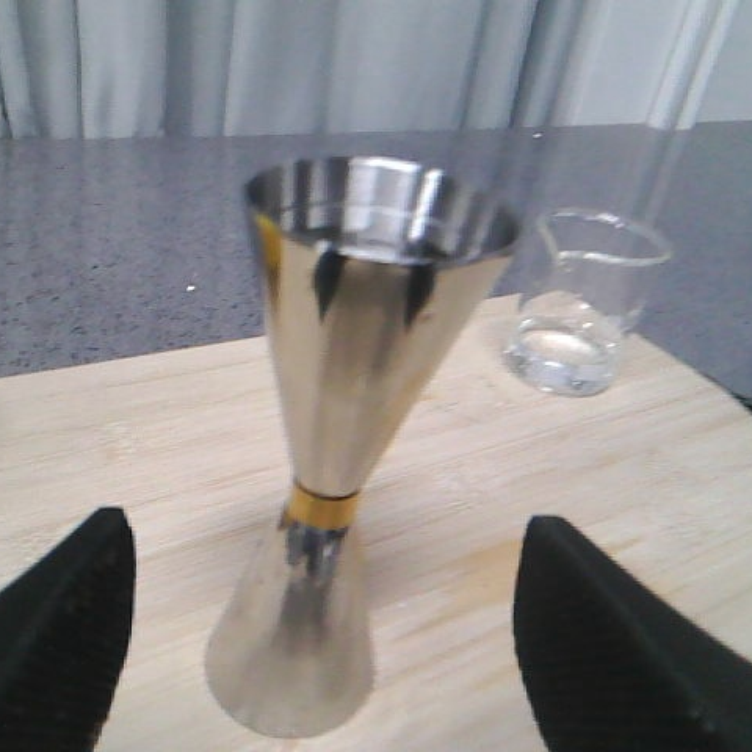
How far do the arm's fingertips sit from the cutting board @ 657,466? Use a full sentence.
The cutting board @ 657,466 sits 0.196 m from the gripper's fingertips.
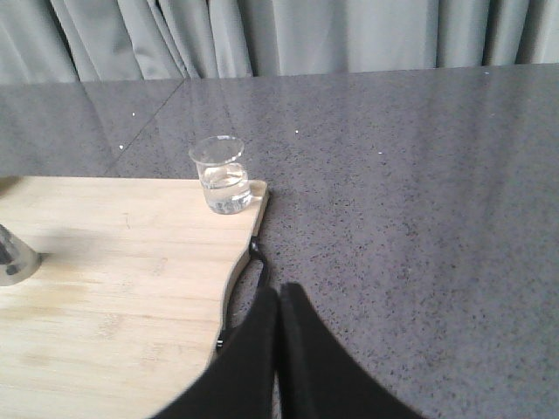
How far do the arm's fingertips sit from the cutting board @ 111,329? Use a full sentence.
The cutting board @ 111,329 sits 0.236 m from the gripper's fingertips.
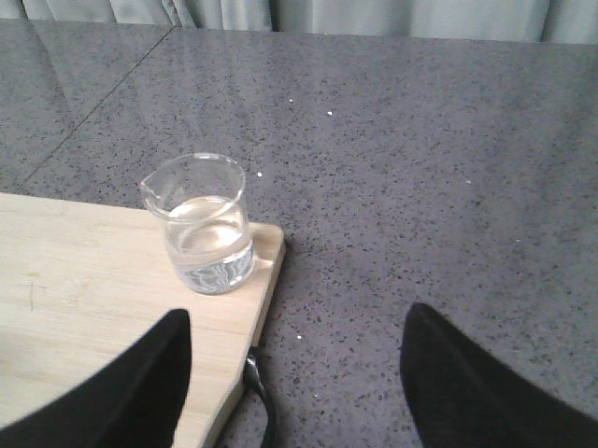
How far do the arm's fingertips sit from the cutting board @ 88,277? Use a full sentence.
The cutting board @ 88,277 sits 0.182 m from the gripper's fingertips.
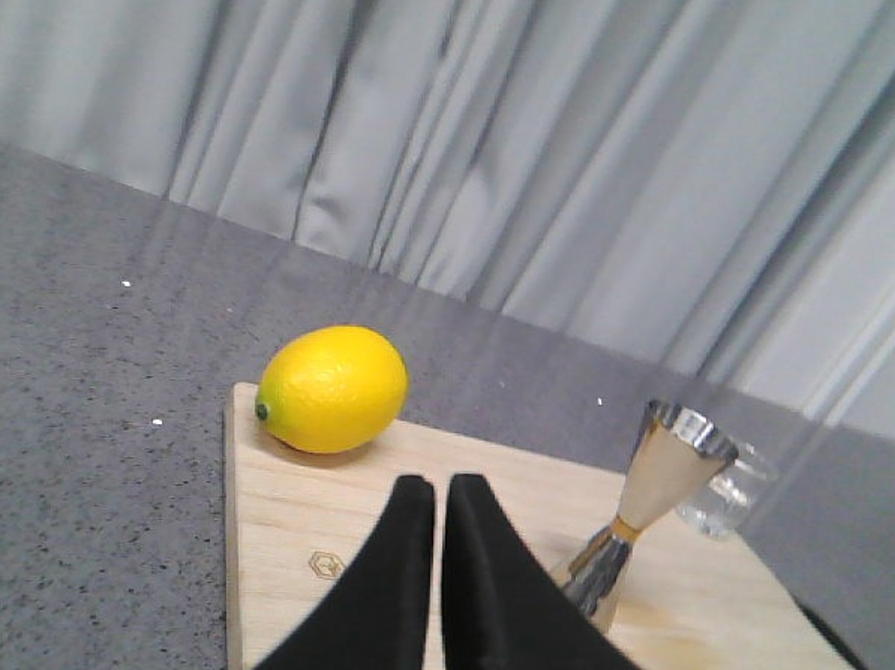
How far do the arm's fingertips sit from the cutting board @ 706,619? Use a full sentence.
The cutting board @ 706,619 sits 0.376 m from the gripper's fingertips.
